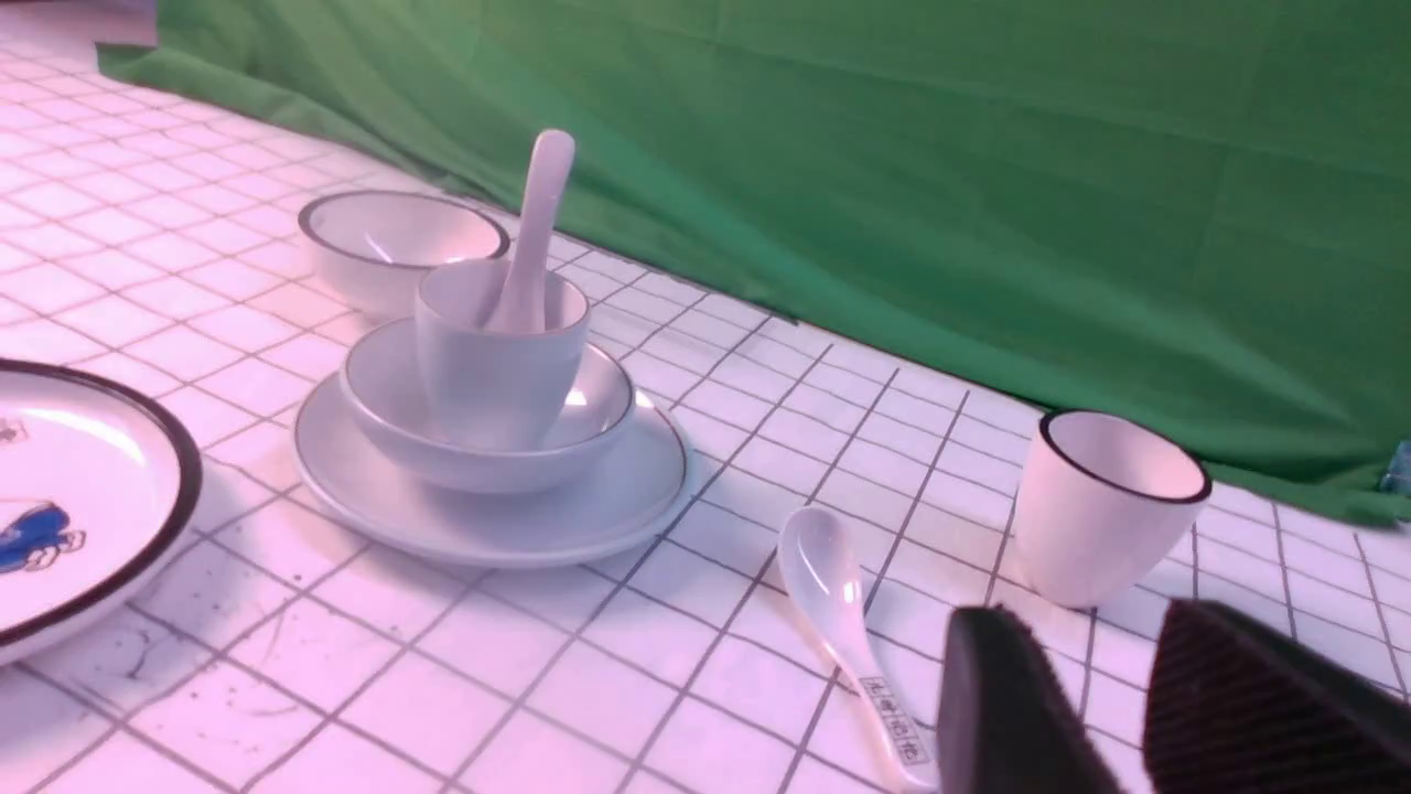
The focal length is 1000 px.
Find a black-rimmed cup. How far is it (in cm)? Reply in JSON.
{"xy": [1107, 507], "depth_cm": 43.4}
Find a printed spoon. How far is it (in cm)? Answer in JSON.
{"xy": [838, 608], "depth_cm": 43.2}
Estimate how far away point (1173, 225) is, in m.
0.603
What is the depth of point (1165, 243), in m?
0.608
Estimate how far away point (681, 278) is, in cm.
73.1
